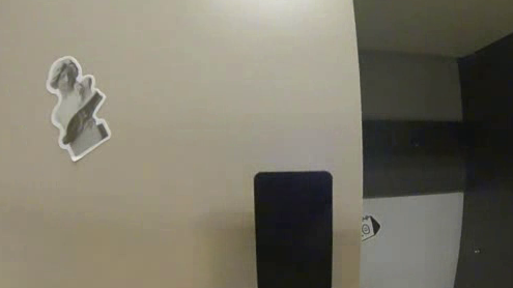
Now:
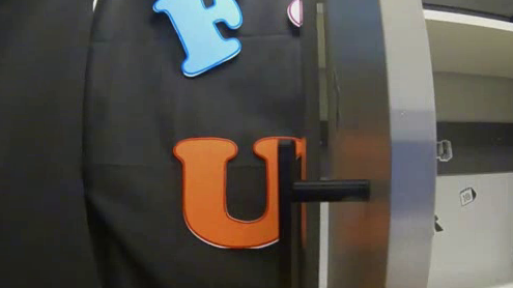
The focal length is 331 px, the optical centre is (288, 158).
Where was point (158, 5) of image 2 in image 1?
out of view
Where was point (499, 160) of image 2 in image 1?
[426, 175]
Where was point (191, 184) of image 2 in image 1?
hidden
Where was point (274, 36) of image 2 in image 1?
hidden
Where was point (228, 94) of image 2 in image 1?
hidden
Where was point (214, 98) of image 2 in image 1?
hidden
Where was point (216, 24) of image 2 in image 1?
hidden
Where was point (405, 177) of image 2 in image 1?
moved
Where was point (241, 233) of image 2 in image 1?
hidden
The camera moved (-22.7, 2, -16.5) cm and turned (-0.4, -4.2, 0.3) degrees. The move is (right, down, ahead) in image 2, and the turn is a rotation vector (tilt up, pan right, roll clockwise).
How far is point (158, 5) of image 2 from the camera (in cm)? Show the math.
Same point in image 1: out of view, so can't triangulate
Depth by eye ≈ 79.5 cm
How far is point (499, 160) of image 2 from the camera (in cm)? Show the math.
Same point in image 1: (426, 175)
Lens distortion: too large to triangulate
Depth by eye ≈ 61.4 cm
